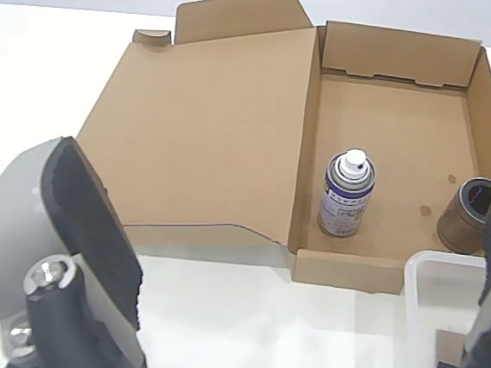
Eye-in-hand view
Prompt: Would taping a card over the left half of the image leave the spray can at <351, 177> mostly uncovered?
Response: yes

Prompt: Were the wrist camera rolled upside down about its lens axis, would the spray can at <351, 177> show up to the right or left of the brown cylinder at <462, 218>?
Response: right

